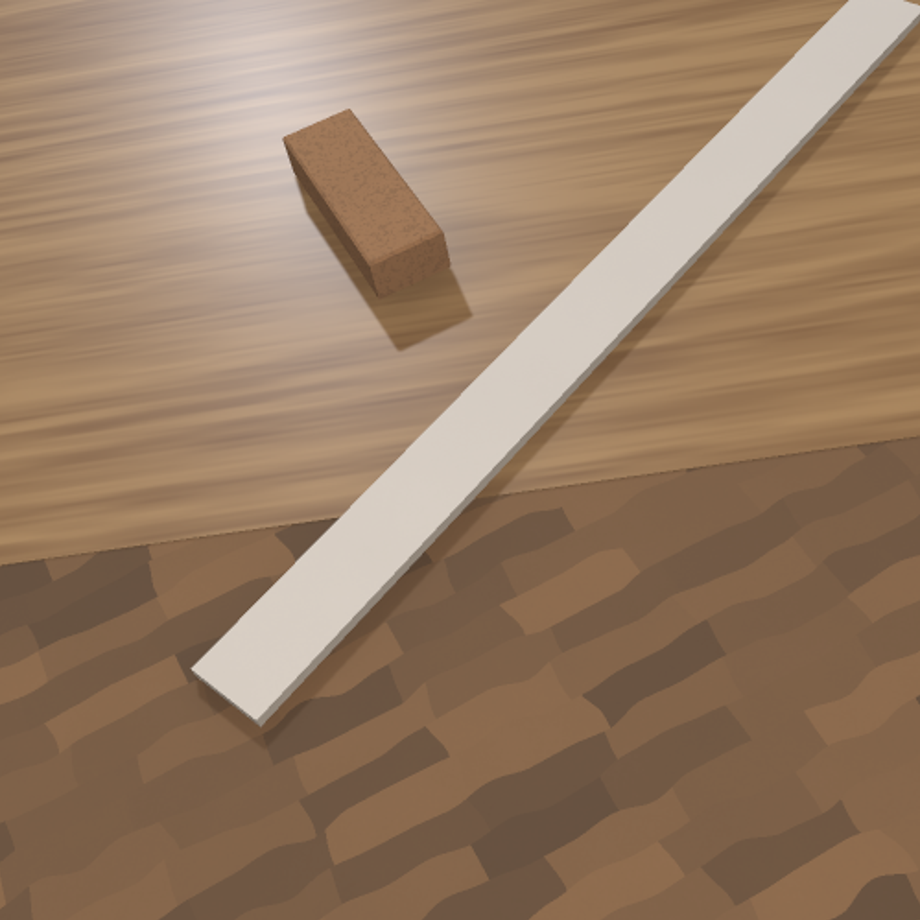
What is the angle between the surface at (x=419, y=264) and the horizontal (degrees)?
90
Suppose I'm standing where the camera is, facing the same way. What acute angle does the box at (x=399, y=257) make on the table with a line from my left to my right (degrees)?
64
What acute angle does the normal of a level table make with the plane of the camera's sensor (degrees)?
52
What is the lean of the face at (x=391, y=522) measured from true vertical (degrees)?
90
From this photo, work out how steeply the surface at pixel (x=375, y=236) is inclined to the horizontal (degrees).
0
